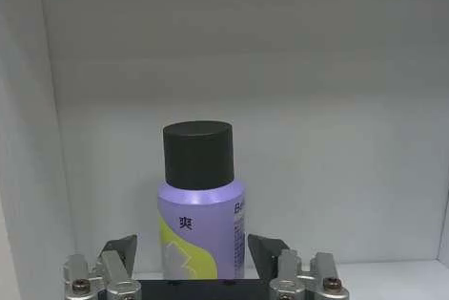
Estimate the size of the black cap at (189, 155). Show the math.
Real size ≈ 3.2 cm
Edges: (165, 156), (231, 154)
Size in the image = √((231 − 165)² + (156 − 154)²) = 66 px
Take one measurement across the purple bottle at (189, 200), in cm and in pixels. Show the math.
Real size ≈ 4.1 cm
Edges: (158, 200), (243, 200)
Size in the image = 243 − 158 = 85 px
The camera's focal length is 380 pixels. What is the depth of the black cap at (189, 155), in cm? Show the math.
Depth = focal length × real size ÷ size in the image = 380 × 3.2 ÷ 66 = 18.4 cm
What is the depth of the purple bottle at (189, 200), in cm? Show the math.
Depth = focal length × real size ÷ size in the image = 380 × 4.1 ÷ 85 = 18.3 cm
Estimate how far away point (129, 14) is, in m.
0.221
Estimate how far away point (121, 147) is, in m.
0.244
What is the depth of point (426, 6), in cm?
22.2
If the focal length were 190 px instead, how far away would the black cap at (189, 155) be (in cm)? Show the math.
Depth = focal length × real size ÷ size in the image = 190 × 3.2 ÷ 66 = 9.2 cm
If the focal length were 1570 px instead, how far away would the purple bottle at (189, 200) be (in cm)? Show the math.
Depth = focal length × real size ÷ size in the image = 1570 × 4.1 ÷ 85 = 75.7 cm
